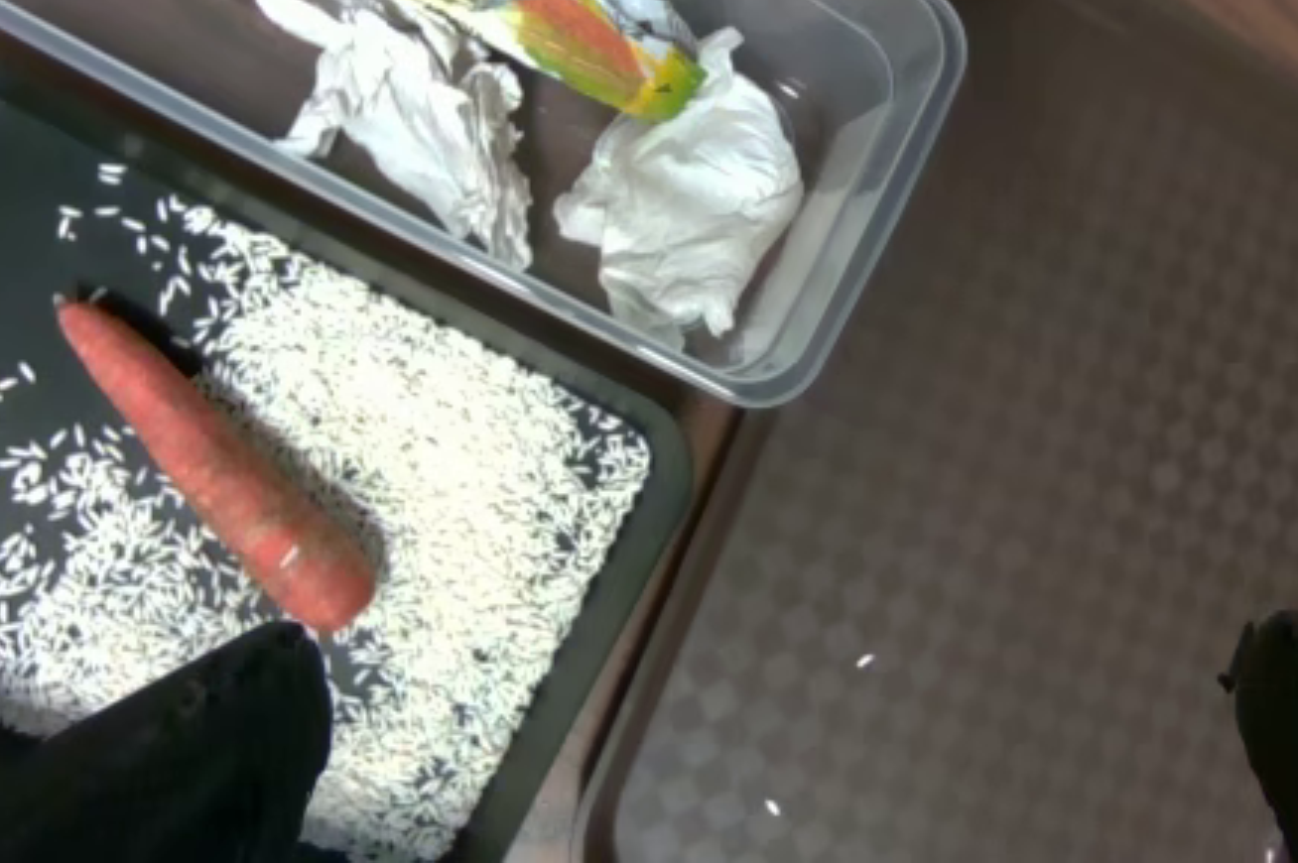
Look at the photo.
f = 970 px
The vertical direction in the picture that takes the carrot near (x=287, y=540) to the white paper near (x=415, y=90) is up.
To be in the horizontal centre of the wrist-camera image, the carrot would need to be nudged to the right.
With the camera unmoved, the horizontal direction the white paper near (x=415, y=90) must move in to be centred is right.
